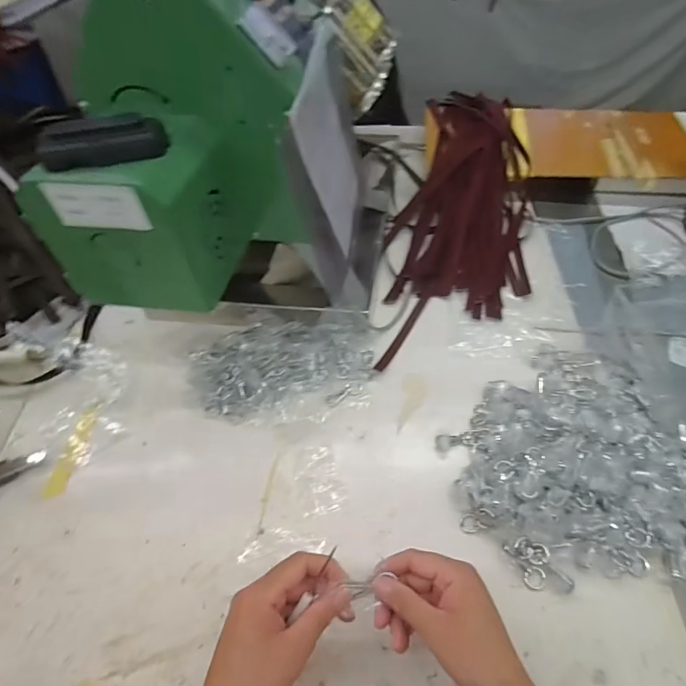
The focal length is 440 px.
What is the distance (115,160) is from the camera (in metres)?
0.440

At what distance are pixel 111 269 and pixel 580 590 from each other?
599mm

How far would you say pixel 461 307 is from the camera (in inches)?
28.08

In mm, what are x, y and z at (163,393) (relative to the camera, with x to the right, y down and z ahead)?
(-250, 77, 641)

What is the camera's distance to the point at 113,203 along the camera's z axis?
431 mm

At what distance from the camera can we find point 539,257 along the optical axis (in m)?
0.777

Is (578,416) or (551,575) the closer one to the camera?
(551,575)

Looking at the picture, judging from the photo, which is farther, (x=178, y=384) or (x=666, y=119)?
(x=666, y=119)

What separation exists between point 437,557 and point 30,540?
1.534ft

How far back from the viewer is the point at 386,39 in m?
0.961

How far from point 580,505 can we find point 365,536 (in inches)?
9.53

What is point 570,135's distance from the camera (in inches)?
40.16

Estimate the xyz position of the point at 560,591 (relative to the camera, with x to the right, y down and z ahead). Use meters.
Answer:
(0.227, 0.260, 0.407)

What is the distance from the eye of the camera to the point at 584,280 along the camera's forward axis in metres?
0.720

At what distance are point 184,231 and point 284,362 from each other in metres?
0.241

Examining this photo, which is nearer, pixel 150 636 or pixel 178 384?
pixel 150 636

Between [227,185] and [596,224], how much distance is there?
711 millimetres

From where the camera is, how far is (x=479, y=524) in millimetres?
461

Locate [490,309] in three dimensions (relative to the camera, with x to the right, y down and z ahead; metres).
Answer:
(0.246, -0.050, 0.701)

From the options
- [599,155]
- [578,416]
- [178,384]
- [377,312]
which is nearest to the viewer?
[578,416]

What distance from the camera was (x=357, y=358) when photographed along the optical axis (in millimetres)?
648

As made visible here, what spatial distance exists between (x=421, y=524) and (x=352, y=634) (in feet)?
0.449

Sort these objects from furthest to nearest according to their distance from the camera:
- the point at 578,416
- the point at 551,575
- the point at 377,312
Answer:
the point at 377,312, the point at 578,416, the point at 551,575
